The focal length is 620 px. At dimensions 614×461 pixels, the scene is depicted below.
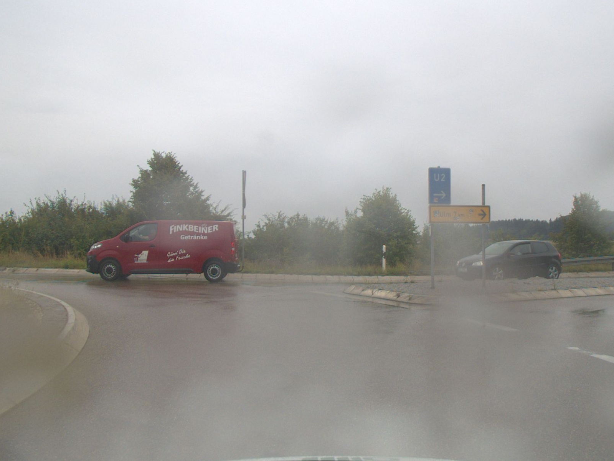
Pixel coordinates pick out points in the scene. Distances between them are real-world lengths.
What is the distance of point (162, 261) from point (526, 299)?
11.1m

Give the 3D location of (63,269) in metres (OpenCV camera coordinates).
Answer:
(-9.65, 1.47, 24.77)

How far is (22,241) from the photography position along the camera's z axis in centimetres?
3220

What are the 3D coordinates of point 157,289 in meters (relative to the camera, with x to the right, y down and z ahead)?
(-4.75, 1.77, 19.83)

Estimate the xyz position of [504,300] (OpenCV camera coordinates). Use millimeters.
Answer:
(4578, 1553, 14266)

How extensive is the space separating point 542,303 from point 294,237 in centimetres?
2294

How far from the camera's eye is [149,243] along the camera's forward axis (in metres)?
19.8

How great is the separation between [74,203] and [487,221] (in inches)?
1034

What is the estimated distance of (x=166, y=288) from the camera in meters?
19.8

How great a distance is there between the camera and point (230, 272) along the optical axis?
65.7 ft

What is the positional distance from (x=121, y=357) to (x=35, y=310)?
13.1ft

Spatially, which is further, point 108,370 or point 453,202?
point 453,202

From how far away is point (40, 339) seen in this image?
781 centimetres

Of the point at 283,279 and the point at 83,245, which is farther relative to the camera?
the point at 83,245

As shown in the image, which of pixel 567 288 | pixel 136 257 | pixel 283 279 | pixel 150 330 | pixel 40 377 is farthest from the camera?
pixel 283 279

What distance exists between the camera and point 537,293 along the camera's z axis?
15118 millimetres

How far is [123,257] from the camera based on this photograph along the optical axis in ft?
64.7

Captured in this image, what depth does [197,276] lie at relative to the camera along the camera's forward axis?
886 inches

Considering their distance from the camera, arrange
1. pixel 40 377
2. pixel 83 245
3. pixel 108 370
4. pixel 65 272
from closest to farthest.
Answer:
pixel 40 377
pixel 108 370
pixel 65 272
pixel 83 245

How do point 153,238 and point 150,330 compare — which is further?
point 153,238

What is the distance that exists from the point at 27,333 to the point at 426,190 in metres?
10.4

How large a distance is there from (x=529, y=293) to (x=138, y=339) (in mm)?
9864

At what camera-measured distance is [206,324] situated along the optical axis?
10446mm
